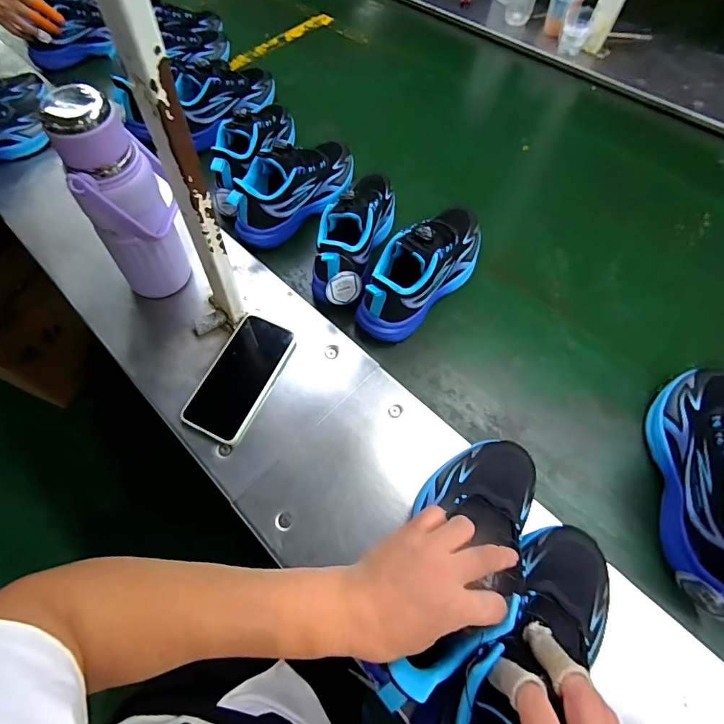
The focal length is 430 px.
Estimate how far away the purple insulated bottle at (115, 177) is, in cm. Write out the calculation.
Opposite edges: (57, 87), (184, 287)
Actual span across the line of sight ≈ 27.8 cm
Apparent span = √((184 - 57)² + (287 - 87)²) = 237 px
Depth = focal length · actual span / apparent span = 430 · 27.8 / 237 = 50.4 cm
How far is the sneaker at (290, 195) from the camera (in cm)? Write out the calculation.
Opposite edges: (235, 234), (348, 148)
Actual span across the line of sight ≈ 21.8 cm
Apparent span = √((348 - 235)² + (234 - 148)²) = 142 px
Depth = focal length · actual span / apparent span = 430 · 21.8 / 142 = 66.0 cm
